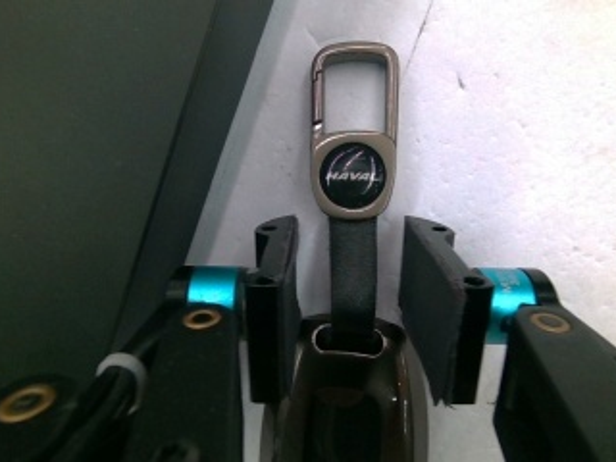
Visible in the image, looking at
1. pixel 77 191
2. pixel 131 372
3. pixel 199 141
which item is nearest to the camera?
pixel 131 372

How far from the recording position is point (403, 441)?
3.74 inches

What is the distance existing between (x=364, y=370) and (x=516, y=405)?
0.123ft

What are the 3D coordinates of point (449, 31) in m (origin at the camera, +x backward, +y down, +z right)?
(-0.101, -0.049, 0.034)

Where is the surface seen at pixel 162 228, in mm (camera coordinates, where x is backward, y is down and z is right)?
(-93, -1, -32)

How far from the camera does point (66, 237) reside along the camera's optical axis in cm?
12.0

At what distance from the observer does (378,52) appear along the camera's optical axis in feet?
0.322

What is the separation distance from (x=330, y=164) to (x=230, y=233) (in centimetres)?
3.5

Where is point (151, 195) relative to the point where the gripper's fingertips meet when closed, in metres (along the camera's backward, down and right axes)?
(-0.001, -0.017, -0.053)

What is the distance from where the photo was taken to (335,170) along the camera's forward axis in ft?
0.324

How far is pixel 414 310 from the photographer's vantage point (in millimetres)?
84

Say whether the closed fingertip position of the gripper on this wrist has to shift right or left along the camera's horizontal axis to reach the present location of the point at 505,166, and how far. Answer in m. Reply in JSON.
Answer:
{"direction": "right", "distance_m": 0.039}

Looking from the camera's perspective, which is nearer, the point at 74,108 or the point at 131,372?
the point at 131,372

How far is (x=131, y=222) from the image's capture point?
0.116m

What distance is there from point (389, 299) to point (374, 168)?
35 millimetres

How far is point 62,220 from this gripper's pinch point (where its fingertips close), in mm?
81

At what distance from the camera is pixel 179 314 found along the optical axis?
0.067 m

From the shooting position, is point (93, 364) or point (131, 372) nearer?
point (131, 372)

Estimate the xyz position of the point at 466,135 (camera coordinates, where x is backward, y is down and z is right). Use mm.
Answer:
(-103, -24, 39)

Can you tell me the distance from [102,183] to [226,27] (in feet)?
0.186

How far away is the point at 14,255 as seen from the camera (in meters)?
0.123

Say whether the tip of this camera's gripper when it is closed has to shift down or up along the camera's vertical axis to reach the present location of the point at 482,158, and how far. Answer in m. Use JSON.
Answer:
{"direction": "up", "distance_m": 0.025}

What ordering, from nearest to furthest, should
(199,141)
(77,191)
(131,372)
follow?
1. (131,372)
2. (199,141)
3. (77,191)

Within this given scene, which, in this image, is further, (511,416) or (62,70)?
(62,70)

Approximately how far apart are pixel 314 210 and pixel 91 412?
0.229 feet

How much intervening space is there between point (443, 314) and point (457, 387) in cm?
1.2

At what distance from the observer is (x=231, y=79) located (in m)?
0.101
